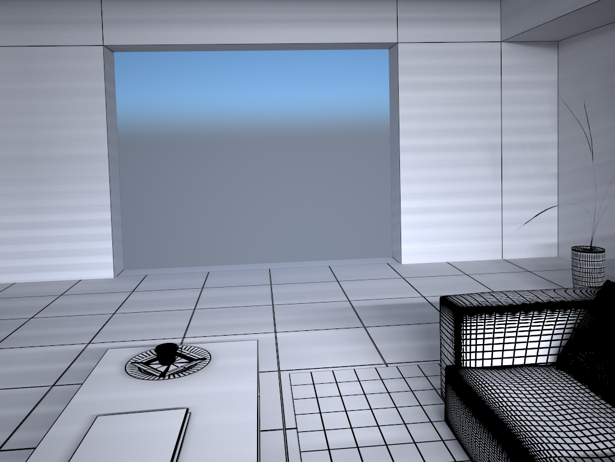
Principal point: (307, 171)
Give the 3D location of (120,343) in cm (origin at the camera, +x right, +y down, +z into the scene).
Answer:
(-121, 110, 341)

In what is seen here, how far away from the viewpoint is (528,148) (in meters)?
5.44

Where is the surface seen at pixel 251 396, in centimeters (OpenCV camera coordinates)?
(-19, 77, 183)

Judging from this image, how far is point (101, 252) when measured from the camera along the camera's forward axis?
16.7 ft

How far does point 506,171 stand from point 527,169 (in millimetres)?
219

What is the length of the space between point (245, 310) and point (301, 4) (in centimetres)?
293

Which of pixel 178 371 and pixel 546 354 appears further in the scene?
pixel 546 354

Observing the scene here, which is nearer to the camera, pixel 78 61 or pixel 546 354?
pixel 546 354

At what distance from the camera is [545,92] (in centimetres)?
543

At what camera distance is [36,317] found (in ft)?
13.0

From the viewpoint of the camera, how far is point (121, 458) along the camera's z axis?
144 cm

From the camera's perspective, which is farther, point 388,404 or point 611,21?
point 611,21

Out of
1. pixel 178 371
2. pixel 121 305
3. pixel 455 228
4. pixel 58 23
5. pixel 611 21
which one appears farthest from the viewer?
pixel 455 228

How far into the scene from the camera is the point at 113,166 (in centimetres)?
520

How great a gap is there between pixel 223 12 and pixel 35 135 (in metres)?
2.12

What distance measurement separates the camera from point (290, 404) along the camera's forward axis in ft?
8.38

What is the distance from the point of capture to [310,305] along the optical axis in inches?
161

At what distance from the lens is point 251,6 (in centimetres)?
510

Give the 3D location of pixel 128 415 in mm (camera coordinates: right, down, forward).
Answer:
(-566, 769, 1671)

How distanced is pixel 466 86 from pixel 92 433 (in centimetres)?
468

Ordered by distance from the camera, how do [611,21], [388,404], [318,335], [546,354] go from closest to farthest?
1. [546,354]
2. [388,404]
3. [318,335]
4. [611,21]

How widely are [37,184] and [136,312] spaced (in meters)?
1.84

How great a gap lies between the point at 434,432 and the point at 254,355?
0.85 meters
